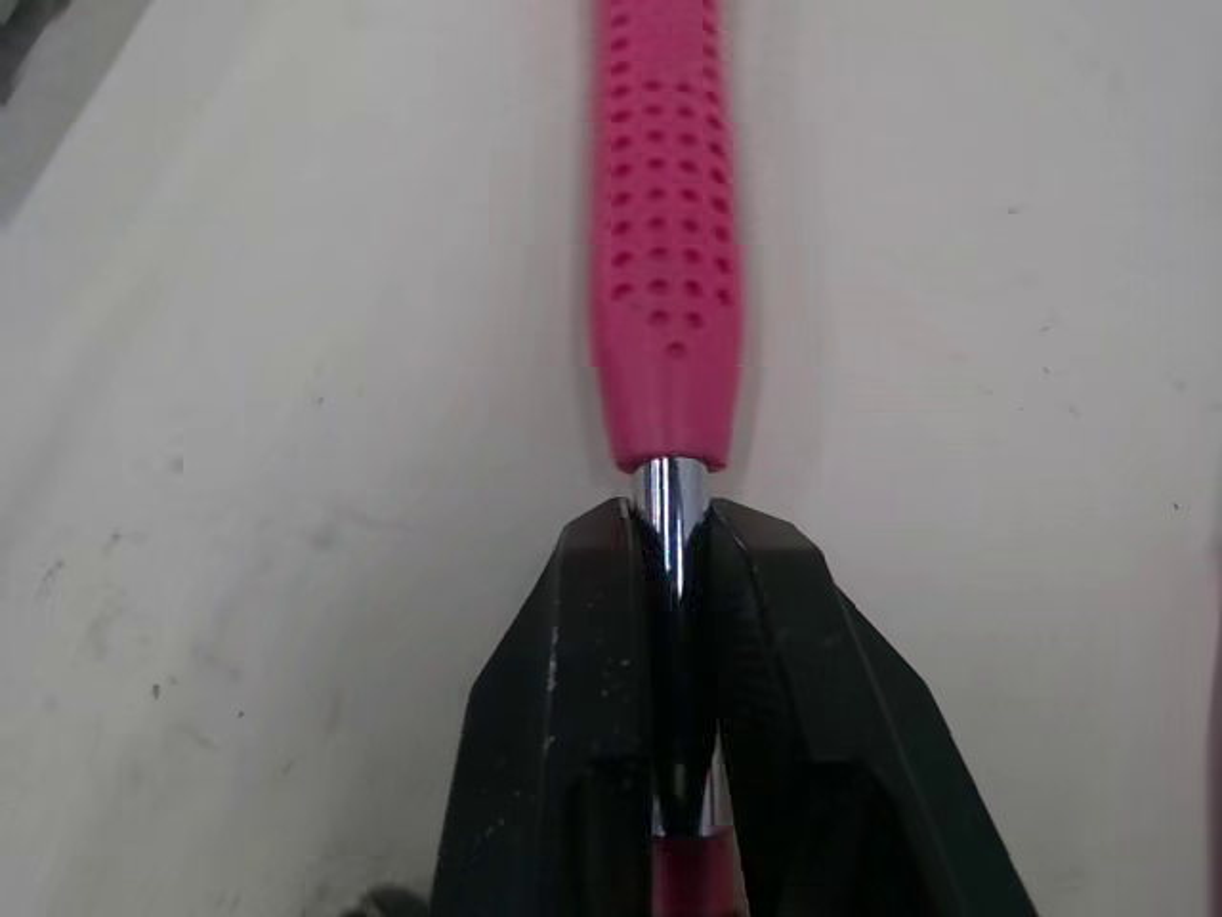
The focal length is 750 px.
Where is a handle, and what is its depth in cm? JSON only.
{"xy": [663, 272], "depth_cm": 9.9}
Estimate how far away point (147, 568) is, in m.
0.102
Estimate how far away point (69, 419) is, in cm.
10.8
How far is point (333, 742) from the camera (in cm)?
9.6
